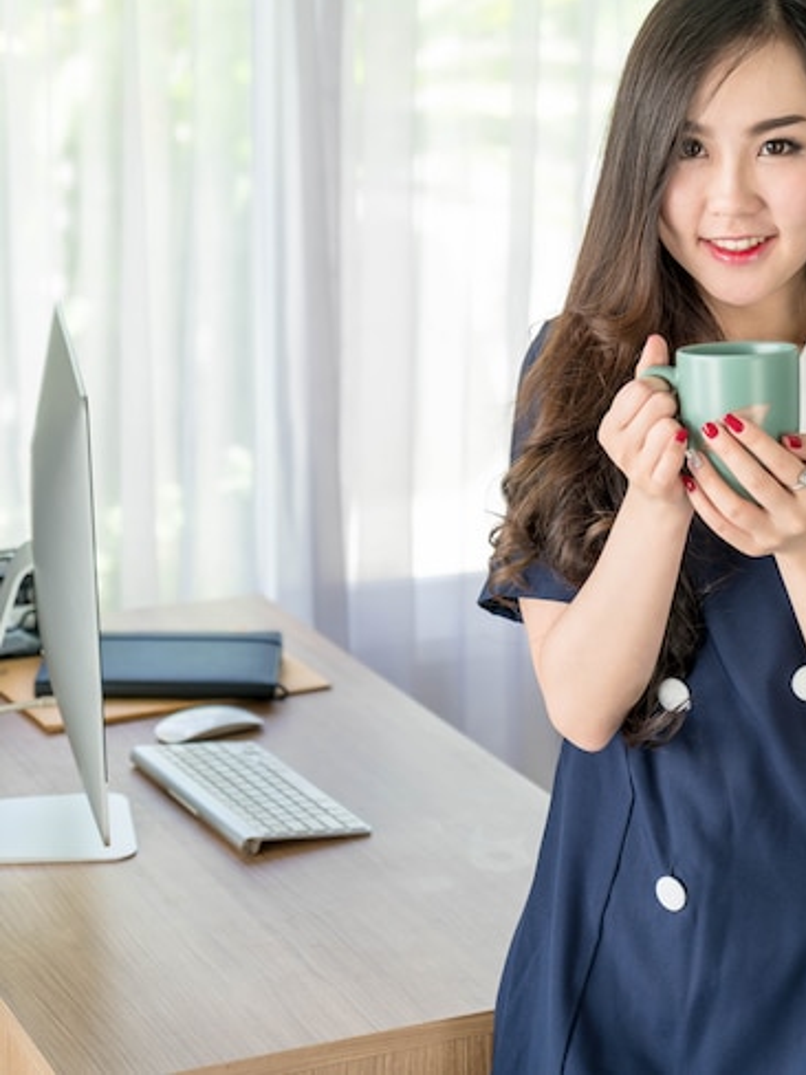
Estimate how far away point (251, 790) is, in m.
1.89
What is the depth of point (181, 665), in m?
2.25
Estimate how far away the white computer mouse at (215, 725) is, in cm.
209.0
